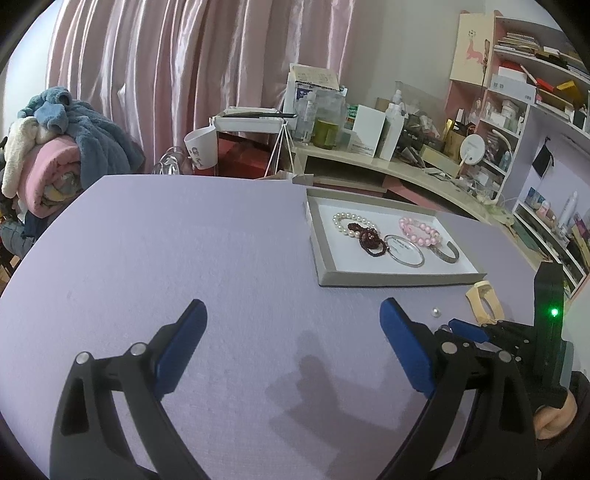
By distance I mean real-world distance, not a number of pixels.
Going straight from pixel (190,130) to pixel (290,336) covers 101.5 centimetres.
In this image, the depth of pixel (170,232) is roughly 27.7 centimetres.
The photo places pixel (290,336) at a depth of 19.6 centimetres.
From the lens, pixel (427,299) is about 25.4 centimetres away.
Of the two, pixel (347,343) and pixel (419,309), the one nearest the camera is pixel (347,343).
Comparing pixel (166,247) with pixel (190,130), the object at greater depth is pixel (190,130).
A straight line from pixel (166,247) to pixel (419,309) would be 32.3 centimetres long.
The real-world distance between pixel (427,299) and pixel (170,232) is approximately 35.5 centimetres.
